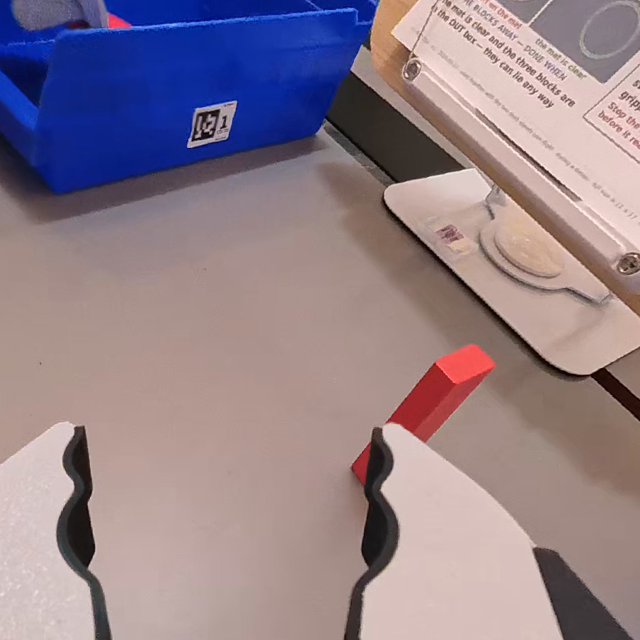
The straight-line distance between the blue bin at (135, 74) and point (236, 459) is 24.3 cm.
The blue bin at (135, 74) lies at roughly 37.7 cm from the camera.
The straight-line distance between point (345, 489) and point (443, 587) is 23.3 cm.
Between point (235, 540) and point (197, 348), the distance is 12.5 cm.
